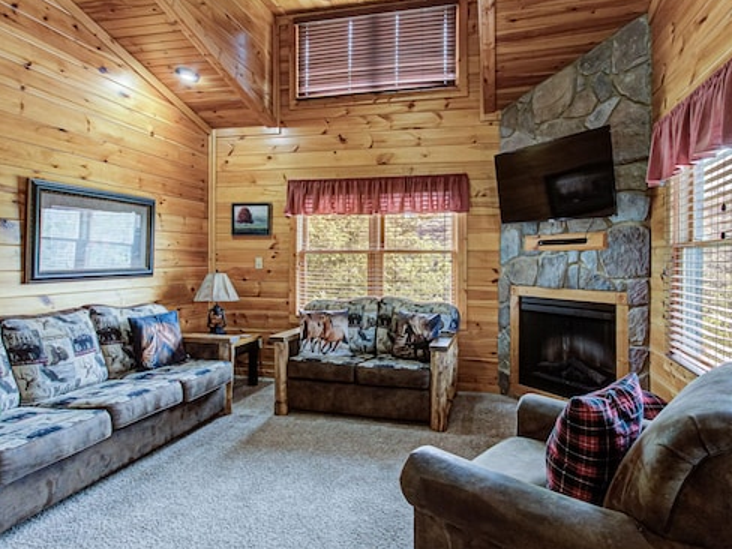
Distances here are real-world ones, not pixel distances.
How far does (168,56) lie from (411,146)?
229 centimetres

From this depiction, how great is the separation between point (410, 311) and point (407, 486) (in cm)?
278

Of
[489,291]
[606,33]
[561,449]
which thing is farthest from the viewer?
[489,291]

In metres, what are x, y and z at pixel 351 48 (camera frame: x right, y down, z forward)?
(-0.14, -2.32, 4.92)

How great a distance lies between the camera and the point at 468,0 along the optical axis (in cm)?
452

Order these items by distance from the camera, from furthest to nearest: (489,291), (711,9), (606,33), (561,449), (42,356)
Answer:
1. (489,291)
2. (606,33)
3. (42,356)
4. (711,9)
5. (561,449)

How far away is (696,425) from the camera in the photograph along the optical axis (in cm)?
105

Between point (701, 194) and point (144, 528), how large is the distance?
132 inches

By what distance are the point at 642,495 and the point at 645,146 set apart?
9.64ft

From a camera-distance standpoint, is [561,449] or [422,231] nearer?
[561,449]

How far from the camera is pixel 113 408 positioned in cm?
276

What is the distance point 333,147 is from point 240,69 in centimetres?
112

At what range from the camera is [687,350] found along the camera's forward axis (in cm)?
274

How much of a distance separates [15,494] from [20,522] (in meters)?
0.20

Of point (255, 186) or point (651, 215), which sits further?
point (255, 186)

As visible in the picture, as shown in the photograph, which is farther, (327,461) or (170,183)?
(170,183)

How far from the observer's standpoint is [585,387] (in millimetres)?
3805

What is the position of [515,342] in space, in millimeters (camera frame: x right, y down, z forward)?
(1356, 618, 4344)

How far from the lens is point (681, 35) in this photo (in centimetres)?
275

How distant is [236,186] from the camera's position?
5.21 m

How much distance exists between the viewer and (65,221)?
3508 mm

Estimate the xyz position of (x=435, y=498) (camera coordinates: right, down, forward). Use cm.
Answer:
(21, 68, 145)

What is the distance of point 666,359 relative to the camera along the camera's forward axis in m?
3.00
